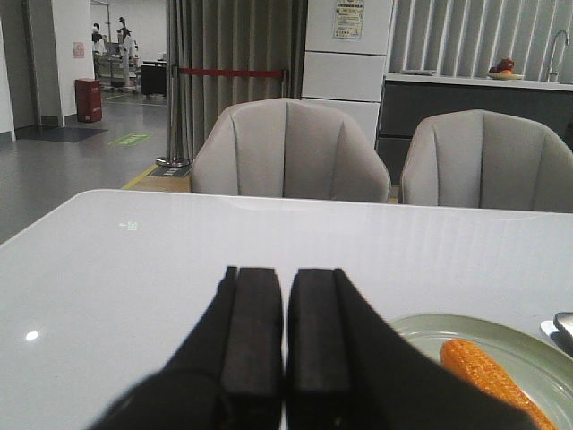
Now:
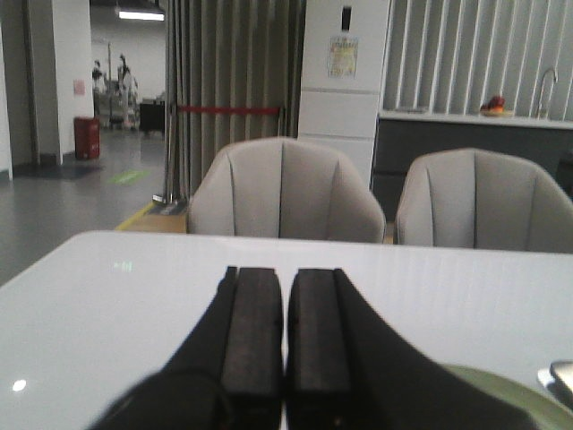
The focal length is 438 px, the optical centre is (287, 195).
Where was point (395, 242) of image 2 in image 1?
[399, 201]
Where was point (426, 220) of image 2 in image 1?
[431, 182]
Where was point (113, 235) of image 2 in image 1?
[117, 193]
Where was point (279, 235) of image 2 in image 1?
[284, 194]
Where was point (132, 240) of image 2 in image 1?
[136, 198]
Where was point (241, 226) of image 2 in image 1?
[245, 185]
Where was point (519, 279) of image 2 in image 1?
[524, 237]
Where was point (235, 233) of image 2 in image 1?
[239, 192]
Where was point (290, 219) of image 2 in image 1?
[294, 179]
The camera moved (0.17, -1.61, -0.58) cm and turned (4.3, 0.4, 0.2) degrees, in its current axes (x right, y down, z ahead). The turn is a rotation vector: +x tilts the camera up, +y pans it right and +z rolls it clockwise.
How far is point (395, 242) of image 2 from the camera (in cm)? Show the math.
Same point in image 1: (399, 201)
Lens distortion: small
Without the rotation = (399, 201) rotated by (-4.3, -0.4, -0.2) degrees = (396, 234)
Shift in y = 234 - 242 = -8 px, too small to triangulate
Depth by eye ≈ 115.2 cm
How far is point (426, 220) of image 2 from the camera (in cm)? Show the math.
Same point in image 1: (431, 182)
Lens distortion: small
Without the rotation = (431, 182) rotated by (-4.3, -0.4, -0.2) degrees = (428, 214)
Shift in y = 214 - 220 = -6 px, too small to triangulate
Depth by eye ≈ 120.2 cm
